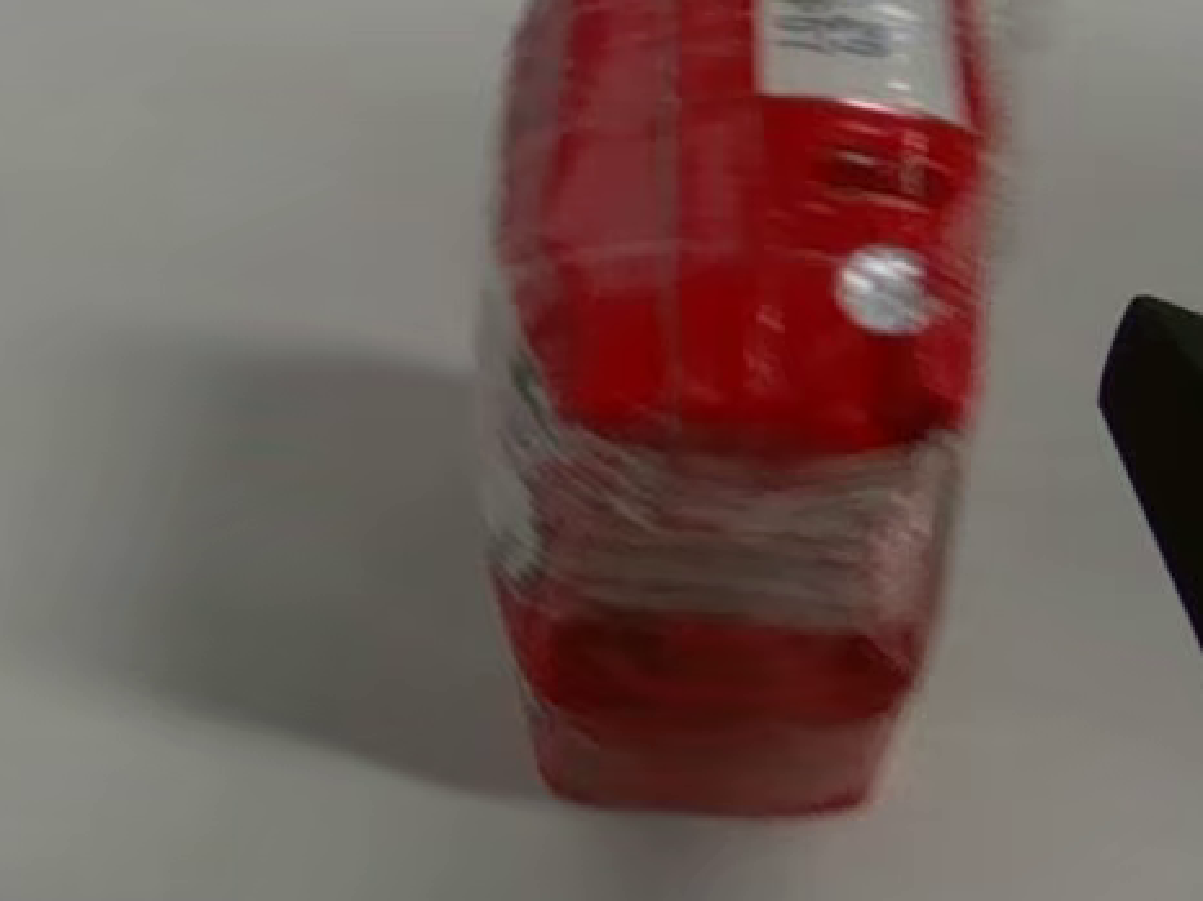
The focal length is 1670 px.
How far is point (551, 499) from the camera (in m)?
0.117
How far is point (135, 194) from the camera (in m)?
0.231
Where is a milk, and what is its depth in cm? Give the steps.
Position in the image: (742, 331)
Endpoints: (483, 308), (983, 337)
Size in the image = √((983 − 483)² + (337 − 308)²) = 501 px
Physical size ≈ 3.3 cm
Distance = focal length × physical size ÷ size in the image = 1670 × 3.3 ÷ 501 = 11.0 cm
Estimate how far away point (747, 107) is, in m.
0.112
